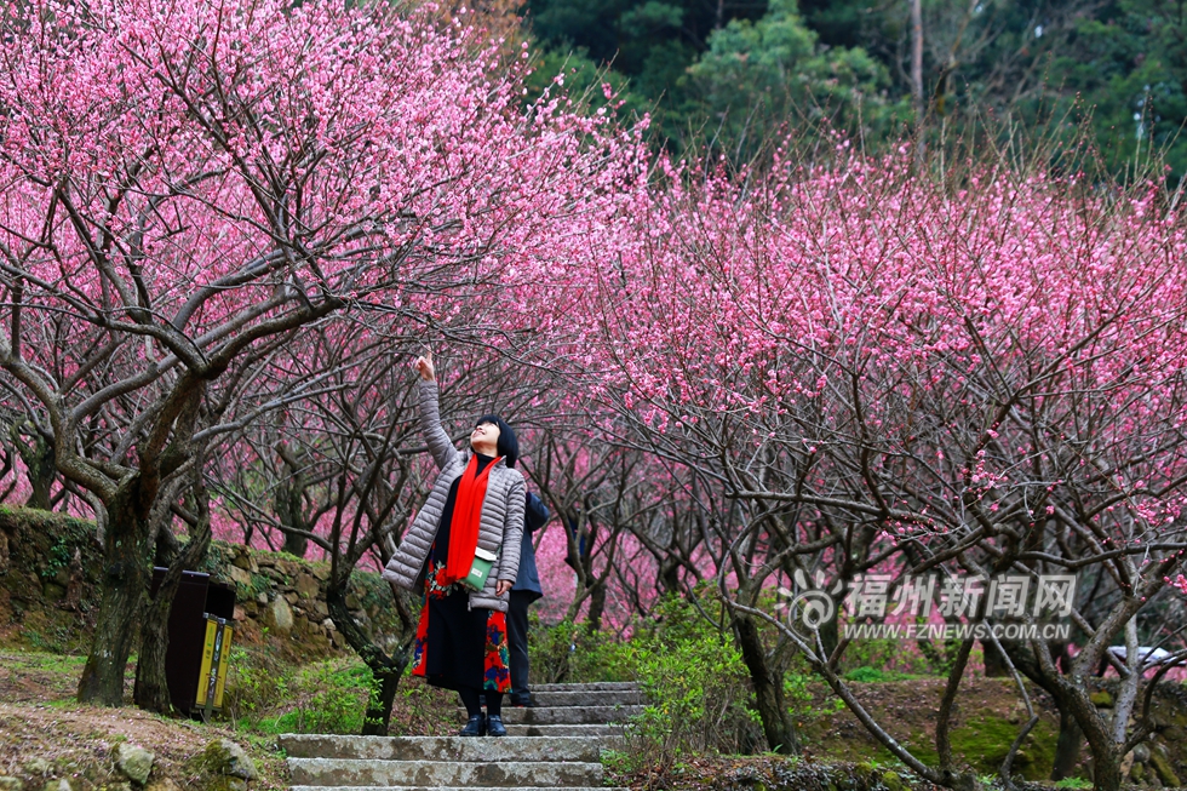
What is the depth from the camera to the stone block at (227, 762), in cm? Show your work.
Edges: (202, 755), (255, 767)
Physical size parallel to the image plane ≈ 24.7 cm
Size in pixels = √((255 - 202)² + (767 - 755)²) = 54 px
Focal length ≈ 2120 px
Distance = focal length × physical size / size in pixels = 2120 × 24.7 / 54 = 969.7 cm
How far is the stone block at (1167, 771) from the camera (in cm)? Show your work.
Edges: (1151, 751), (1175, 787)
Physical size parallel to the image plane ≈ 37.1 cm
Size in pixels = √((1175 - 1151)² + (787 - 751)²) = 43 px
Distance = focal length × physical size / size in pixels = 2120 × 37.1 / 43 = 1829.1 cm
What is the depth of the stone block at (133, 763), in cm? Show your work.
Edges: (112, 753), (151, 771)
Physical size parallel to the image plane ≈ 18.5 cm
Size in pixels = √((151 - 112)² + (771 - 753)²) = 43 px
Distance = focal length × physical size / size in pixels = 2120 × 18.5 / 43 = 912.1 cm
